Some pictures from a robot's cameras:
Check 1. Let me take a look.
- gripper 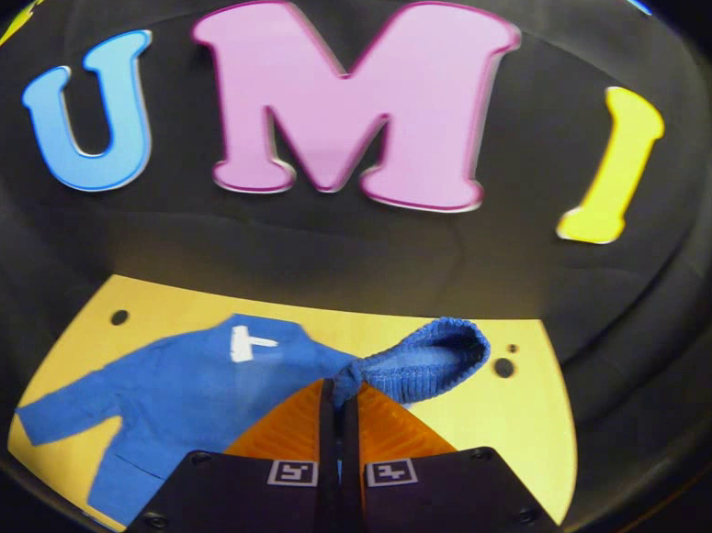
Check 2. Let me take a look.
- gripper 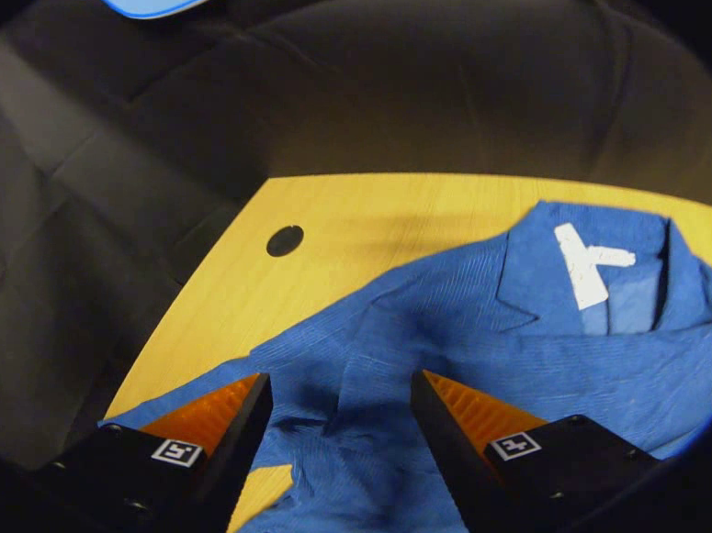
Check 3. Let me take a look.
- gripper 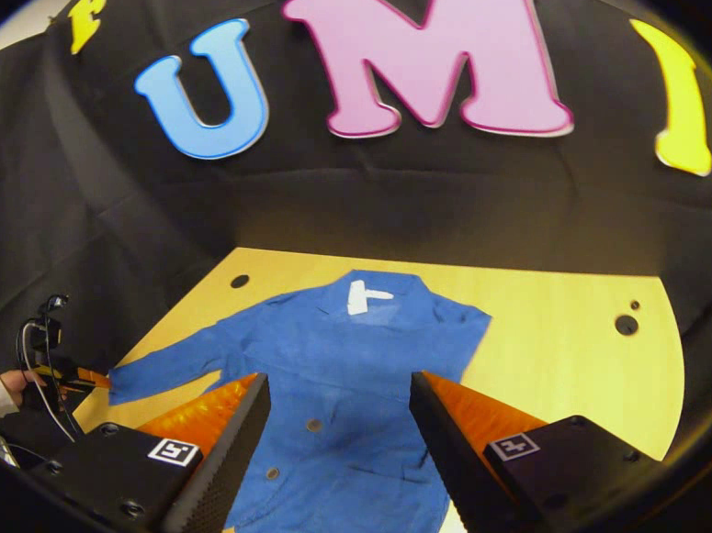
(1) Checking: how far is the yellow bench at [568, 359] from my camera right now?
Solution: 348mm.
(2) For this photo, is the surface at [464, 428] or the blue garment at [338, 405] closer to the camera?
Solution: The surface at [464, 428].
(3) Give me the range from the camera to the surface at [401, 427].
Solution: 333mm.
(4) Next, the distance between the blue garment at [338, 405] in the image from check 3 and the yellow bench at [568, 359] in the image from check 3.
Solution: 361mm.
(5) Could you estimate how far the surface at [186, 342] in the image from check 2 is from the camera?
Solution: 293mm.
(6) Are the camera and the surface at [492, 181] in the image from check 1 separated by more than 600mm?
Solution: No.
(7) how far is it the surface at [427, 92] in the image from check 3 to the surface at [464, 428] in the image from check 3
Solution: 414mm.
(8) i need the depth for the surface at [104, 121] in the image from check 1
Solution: 267mm.
